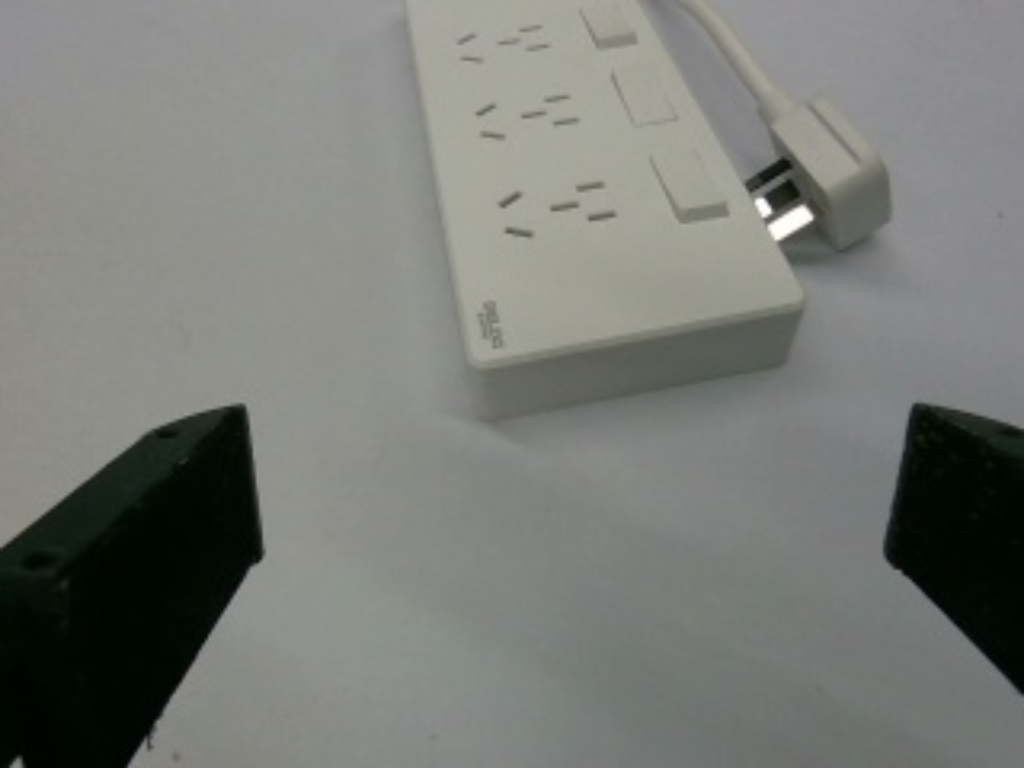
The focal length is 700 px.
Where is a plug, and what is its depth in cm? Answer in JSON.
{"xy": [840, 174], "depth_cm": 18.4}
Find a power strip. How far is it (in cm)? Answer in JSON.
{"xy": [628, 292], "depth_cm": 17.6}
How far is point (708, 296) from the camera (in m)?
0.174
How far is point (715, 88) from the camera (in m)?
0.260
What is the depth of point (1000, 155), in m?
0.229
